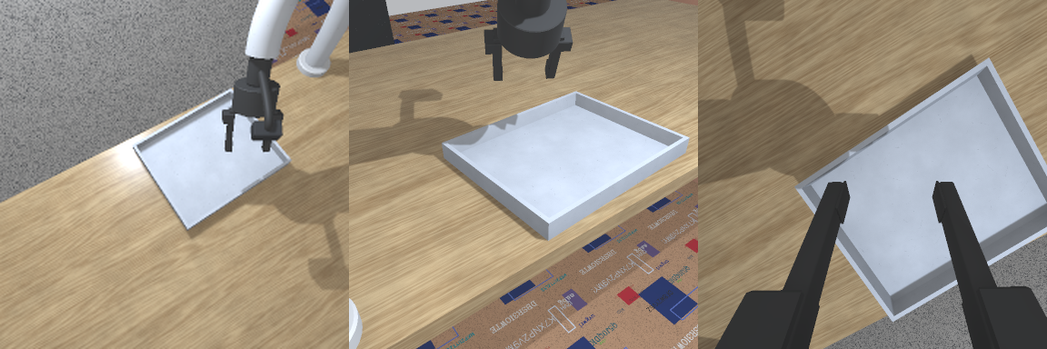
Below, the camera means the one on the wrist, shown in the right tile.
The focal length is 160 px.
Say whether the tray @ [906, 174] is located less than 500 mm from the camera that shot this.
Yep
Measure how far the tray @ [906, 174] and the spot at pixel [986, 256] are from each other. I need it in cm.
17.6 cm
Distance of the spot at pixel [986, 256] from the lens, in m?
0.224 m
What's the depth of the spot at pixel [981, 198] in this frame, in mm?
232 mm
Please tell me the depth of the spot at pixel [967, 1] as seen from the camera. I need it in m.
0.210 m
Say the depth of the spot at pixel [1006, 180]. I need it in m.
0.224 m
